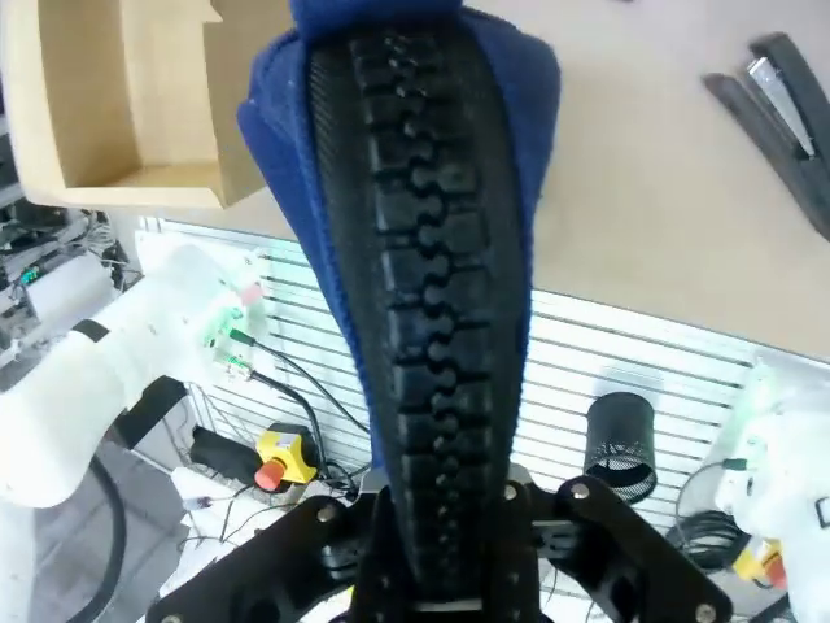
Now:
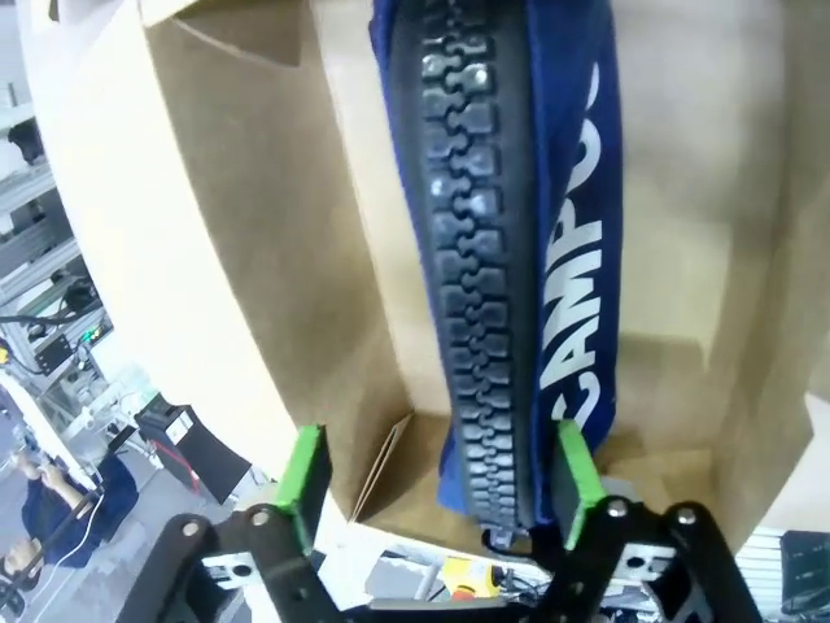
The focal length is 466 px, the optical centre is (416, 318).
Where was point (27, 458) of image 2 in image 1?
out of view
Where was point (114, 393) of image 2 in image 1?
[44, 332]
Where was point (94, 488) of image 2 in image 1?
hidden
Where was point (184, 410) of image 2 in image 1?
hidden
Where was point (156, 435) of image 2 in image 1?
hidden
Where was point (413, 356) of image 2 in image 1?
[143, 114]
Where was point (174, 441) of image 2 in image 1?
hidden
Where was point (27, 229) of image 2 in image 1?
out of view
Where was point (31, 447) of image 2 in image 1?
out of view
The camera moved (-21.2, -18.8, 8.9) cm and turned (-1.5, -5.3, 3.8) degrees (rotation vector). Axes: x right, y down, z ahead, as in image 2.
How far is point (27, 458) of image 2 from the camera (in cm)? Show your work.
In image 1: out of view, so can't triangulate
Depth by eye ≈ 177.2 cm
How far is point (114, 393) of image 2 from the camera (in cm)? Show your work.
In image 1: (44, 332)
Lens distortion: too large to triangulate
Depth by eye ≈ 159.1 cm
